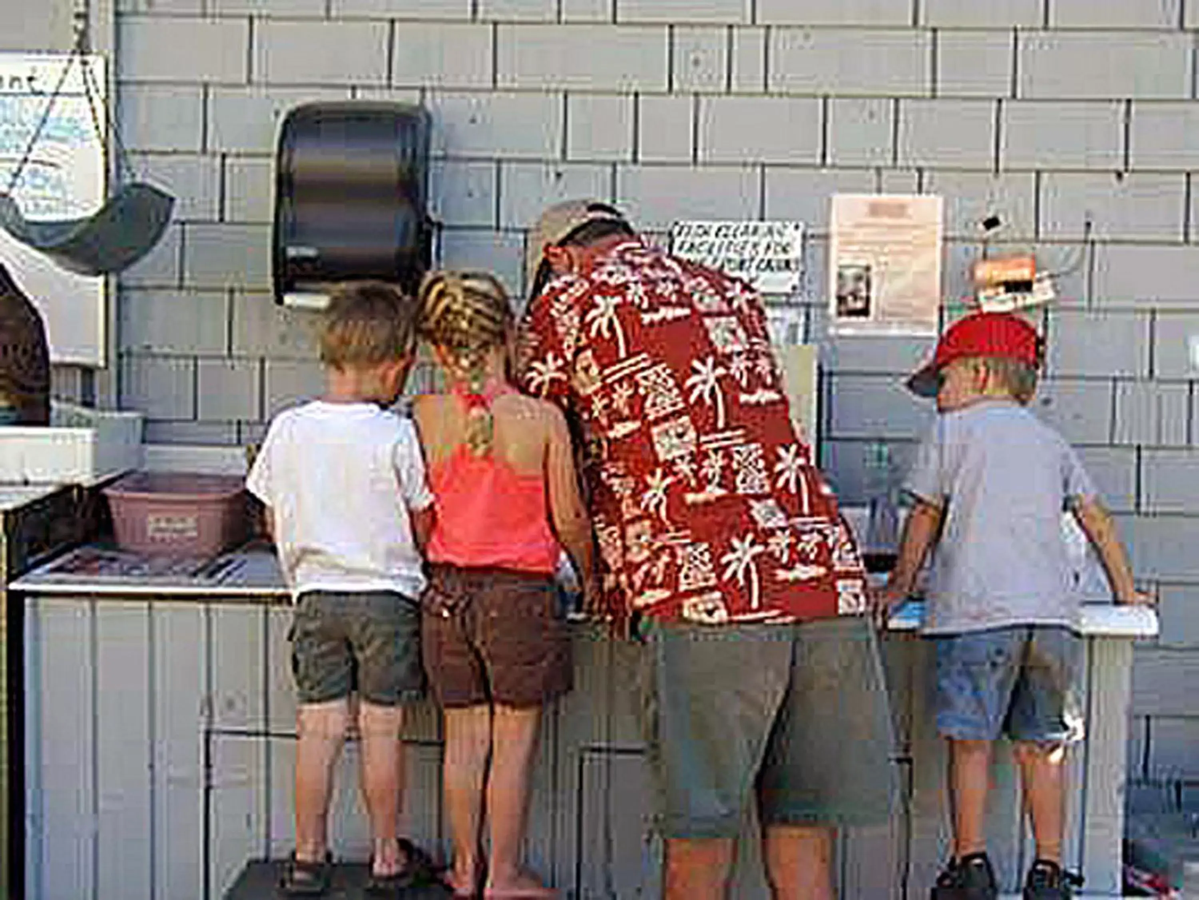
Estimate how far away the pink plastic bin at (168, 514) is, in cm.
424.6
